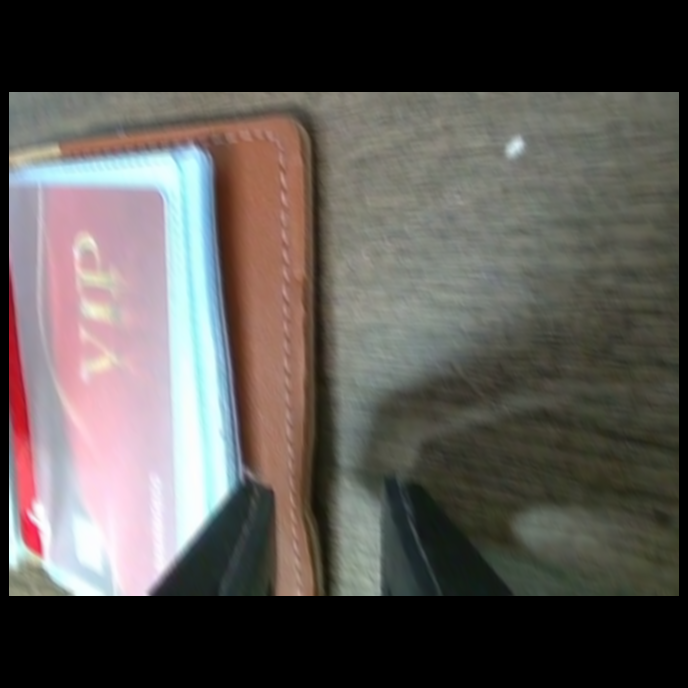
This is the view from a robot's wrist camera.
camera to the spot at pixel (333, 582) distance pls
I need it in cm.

11.4

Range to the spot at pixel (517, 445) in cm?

9.0

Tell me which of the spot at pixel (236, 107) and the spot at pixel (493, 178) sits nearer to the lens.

spot at pixel (493, 178)

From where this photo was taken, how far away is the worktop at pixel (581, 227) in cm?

7.9

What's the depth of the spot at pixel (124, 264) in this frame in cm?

11.0

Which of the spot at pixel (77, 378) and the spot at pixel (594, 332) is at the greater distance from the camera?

spot at pixel (77, 378)

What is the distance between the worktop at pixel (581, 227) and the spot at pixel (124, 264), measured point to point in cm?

7.5

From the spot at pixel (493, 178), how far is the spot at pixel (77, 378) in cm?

8.9

